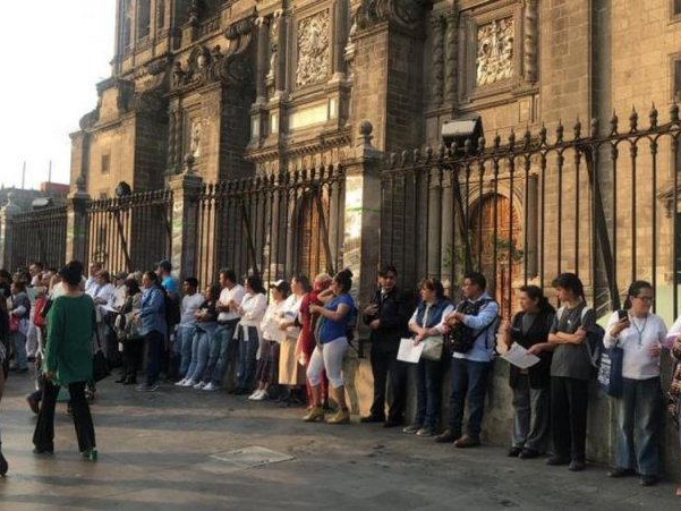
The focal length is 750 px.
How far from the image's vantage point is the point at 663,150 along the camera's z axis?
1515cm

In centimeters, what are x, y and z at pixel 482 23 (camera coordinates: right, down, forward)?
(357, -586, 1888)

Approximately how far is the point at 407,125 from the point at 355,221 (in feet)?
35.8

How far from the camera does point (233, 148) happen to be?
1018 inches

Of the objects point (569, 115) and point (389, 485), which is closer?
point (389, 485)

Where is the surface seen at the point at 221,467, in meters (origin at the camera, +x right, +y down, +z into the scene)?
(-1.04, 1.85, 6.48)

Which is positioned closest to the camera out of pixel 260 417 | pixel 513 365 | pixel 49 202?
pixel 513 365

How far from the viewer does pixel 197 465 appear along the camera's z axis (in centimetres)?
653

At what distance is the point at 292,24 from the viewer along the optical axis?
24565 millimetres

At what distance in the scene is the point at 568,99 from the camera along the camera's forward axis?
1608 cm

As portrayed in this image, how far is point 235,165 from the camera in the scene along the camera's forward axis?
25754 mm

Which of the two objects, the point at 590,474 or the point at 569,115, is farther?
the point at 569,115

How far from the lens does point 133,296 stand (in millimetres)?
11626

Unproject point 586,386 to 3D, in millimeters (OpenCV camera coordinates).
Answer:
(2194, 1173, 6707)

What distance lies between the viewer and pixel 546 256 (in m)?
15.6

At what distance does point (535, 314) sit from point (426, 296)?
135cm

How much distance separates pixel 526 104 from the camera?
17.5 metres

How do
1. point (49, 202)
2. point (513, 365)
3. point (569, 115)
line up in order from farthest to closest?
1. point (49, 202)
2. point (569, 115)
3. point (513, 365)

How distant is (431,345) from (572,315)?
5.45 ft

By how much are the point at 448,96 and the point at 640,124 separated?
17.7ft

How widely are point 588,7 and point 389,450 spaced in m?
12.3

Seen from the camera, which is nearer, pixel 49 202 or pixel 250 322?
pixel 250 322

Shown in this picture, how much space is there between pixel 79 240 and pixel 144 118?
1503 cm
